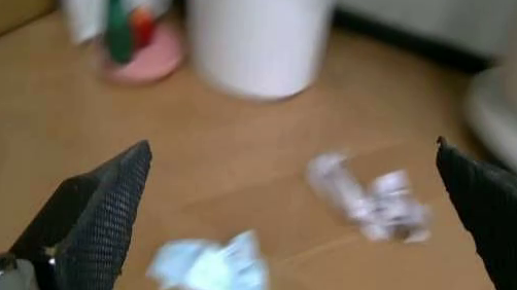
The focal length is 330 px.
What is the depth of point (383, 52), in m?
1.097
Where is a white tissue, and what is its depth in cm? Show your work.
Position in the image: (209, 268)
Opposite edges: (149, 276), (265, 265)
Apparent size = sqrt((265 - 149)**2 + (276 - 265)**2) = 117 px
Real size ~ 17.6 cm
Depth = focal length * real size / apparent size = 330 * 17.6 / 117 = 49.6 cm
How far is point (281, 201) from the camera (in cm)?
62.1
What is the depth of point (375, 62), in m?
1.044
